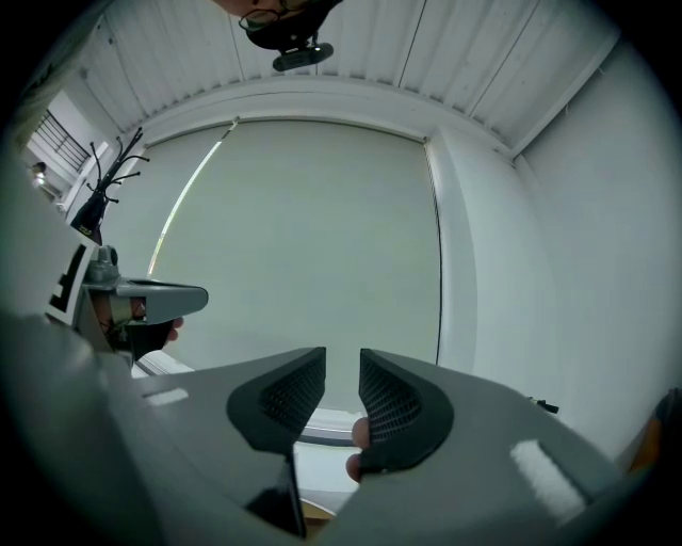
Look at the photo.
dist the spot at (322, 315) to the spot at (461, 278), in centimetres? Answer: 66.4
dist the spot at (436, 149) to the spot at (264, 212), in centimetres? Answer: 127.9
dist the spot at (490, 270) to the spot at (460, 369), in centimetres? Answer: 45.8
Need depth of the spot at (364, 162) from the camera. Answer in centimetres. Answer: 94.0
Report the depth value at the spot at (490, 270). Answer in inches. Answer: 22.7
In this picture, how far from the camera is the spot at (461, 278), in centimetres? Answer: 64.9
